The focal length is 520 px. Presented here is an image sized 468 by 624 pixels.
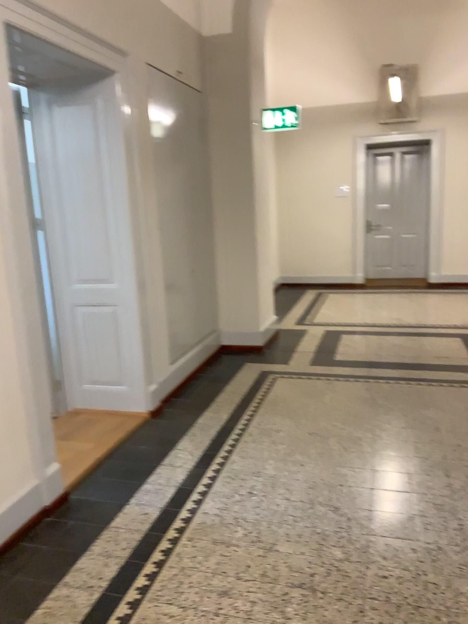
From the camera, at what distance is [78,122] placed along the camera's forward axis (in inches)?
136

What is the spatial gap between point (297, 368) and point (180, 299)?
1202mm

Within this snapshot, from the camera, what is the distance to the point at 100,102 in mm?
3363

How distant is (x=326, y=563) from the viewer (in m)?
2.17

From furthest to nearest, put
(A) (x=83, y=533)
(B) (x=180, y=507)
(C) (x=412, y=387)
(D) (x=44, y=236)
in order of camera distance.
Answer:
1. (C) (x=412, y=387)
2. (D) (x=44, y=236)
3. (B) (x=180, y=507)
4. (A) (x=83, y=533)

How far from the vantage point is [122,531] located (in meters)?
2.44

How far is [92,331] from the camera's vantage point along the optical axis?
3.77 m

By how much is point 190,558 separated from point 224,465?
81 centimetres

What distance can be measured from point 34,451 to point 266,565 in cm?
125

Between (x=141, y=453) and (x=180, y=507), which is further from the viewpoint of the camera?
(x=141, y=453)

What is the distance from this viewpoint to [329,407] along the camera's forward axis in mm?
3787

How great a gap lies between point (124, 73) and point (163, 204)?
102 centimetres

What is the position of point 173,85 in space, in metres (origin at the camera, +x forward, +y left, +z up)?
(4.28, 0.51, 1.85)

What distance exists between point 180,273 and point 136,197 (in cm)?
104

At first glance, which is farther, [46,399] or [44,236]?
[44,236]

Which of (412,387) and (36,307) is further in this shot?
(412,387)

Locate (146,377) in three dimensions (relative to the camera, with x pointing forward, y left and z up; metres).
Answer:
(3.74, 0.64, -0.49)

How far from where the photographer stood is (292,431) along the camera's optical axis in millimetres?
3422

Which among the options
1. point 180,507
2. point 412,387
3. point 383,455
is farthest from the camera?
point 412,387

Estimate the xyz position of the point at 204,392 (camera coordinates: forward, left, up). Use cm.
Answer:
(420, 24, -66)

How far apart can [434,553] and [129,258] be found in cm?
249

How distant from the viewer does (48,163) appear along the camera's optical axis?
3566mm

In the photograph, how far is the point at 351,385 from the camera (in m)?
4.20
